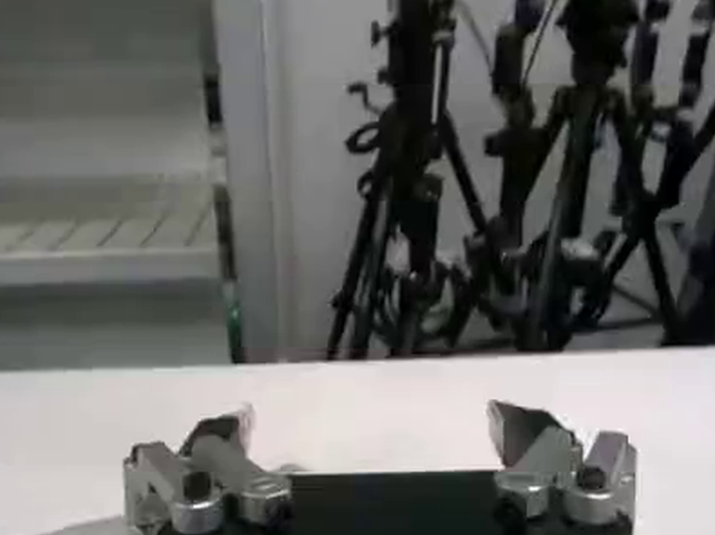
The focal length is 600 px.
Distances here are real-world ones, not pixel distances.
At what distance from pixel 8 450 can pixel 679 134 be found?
3.547 feet

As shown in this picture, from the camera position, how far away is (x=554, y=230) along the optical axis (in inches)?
35.57

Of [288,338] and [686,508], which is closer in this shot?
[686,508]

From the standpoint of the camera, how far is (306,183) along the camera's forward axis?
1221mm

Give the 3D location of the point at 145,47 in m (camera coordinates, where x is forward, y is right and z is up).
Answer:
(1.026, -0.358, 0.370)

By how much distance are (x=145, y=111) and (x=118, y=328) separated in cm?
41.9

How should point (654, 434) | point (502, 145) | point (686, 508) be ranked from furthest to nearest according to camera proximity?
1. point (502, 145)
2. point (654, 434)
3. point (686, 508)

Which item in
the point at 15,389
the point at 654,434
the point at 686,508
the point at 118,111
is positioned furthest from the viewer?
the point at 118,111

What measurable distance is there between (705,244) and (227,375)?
3.218 ft

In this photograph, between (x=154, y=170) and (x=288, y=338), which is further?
(x=288, y=338)

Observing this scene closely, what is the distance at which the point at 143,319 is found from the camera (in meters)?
1.168

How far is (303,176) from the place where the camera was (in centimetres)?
121.5

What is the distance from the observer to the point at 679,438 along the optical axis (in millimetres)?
325

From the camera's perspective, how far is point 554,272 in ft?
3.000

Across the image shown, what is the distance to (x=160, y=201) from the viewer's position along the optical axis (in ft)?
3.216

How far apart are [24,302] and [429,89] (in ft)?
2.917

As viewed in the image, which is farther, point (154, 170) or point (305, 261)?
point (305, 261)

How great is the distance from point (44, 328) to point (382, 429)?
3.409 ft

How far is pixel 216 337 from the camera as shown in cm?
118.7

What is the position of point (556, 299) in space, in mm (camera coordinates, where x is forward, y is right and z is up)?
(937, 312, -50)

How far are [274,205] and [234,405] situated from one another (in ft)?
2.648

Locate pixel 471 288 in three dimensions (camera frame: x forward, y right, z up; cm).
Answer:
(93.9, 17.9, -3.3)

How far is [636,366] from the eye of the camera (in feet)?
1.297
